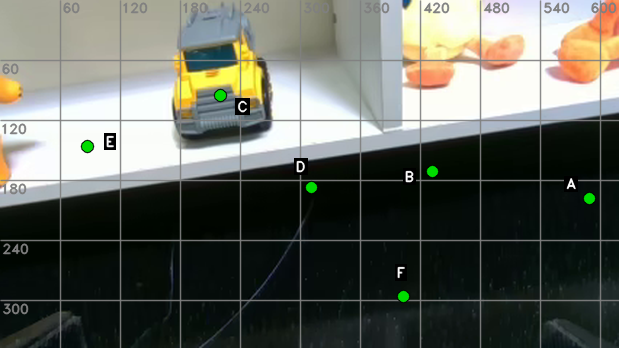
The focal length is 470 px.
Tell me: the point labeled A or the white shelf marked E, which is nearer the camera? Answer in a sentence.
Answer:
The white shelf marked E sits closer.
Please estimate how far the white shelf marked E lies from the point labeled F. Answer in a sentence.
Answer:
I'd say 24.4 cm.
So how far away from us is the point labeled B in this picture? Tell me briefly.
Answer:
About 44.1 cm from the camera.
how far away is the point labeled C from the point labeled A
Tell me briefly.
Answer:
Looks like 29.8 cm.
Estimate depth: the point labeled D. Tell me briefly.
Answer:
Looks like 43.6 cm.
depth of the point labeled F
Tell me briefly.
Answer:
30.8 cm, roughly.
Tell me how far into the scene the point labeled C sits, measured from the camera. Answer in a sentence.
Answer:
The depth is 29.0 cm.
